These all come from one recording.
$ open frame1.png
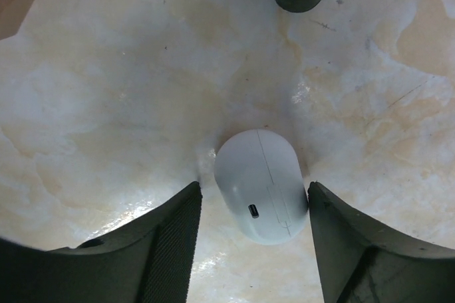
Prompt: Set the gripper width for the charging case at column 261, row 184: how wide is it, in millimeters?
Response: roughly 38 millimetres

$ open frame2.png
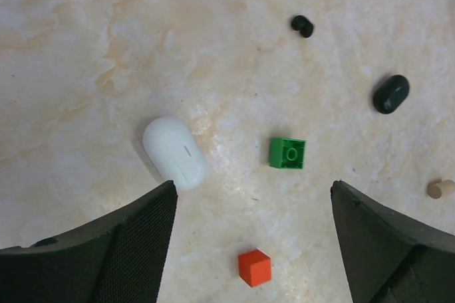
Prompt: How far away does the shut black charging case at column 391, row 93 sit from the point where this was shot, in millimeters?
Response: roughly 383 millimetres

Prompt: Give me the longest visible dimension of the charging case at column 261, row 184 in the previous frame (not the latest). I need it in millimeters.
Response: roughly 57 millimetres

